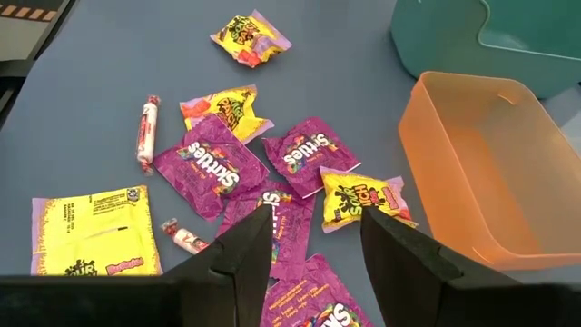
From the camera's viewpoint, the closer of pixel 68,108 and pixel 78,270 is pixel 78,270.
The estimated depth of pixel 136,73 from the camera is 313 millimeters.
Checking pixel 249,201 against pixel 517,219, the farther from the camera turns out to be pixel 517,219.
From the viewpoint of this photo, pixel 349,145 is 308 millimeters away.
